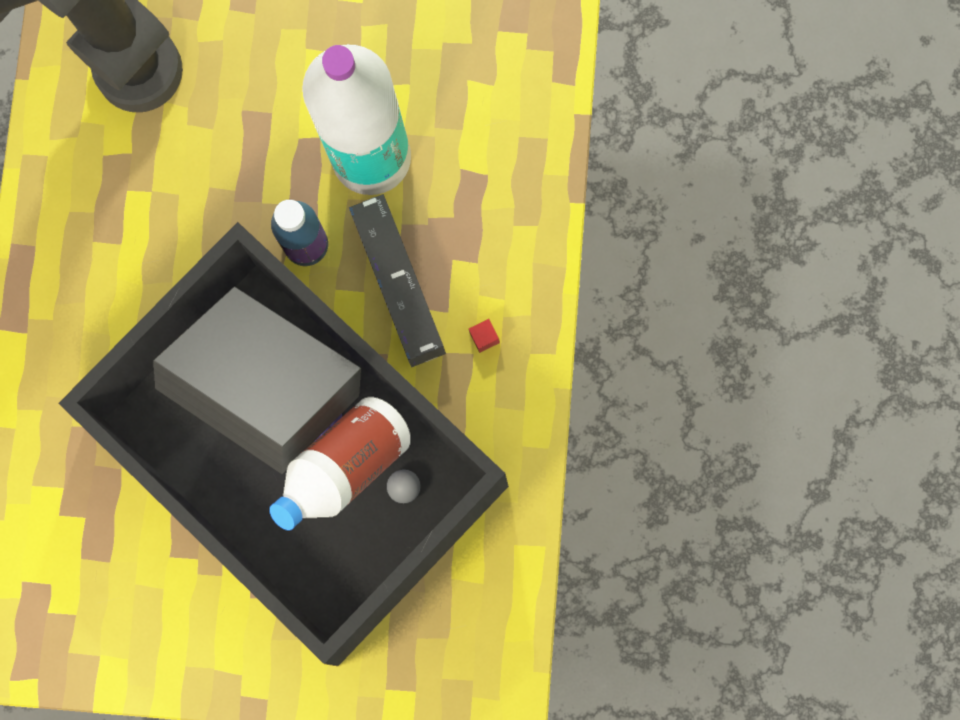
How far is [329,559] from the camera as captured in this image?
1960 millimetres

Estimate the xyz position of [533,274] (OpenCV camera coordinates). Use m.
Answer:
(0.058, -0.093, 2.009)

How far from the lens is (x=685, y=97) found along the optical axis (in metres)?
2.841

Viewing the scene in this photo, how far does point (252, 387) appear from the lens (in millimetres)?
1826

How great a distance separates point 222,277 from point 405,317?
0.649ft

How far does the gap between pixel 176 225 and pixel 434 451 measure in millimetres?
381

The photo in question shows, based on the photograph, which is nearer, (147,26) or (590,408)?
(147,26)

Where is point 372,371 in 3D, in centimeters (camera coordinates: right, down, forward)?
(-11.2, 1.2, 194.1)

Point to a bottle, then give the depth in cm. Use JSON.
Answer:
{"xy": [299, 233], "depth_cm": 192.0}

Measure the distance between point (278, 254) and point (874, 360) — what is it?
1093 mm

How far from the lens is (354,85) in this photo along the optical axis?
1763 mm

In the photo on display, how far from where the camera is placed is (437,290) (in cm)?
201.1

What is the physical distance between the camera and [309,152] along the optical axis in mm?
2045

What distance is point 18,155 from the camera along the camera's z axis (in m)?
2.059

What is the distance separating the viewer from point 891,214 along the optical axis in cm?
279.3

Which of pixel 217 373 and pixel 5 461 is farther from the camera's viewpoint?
pixel 5 461

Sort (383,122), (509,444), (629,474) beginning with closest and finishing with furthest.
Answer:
(383,122)
(509,444)
(629,474)

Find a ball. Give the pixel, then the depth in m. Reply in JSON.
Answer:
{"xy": [403, 486], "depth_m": 1.935}

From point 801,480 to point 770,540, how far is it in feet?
0.328
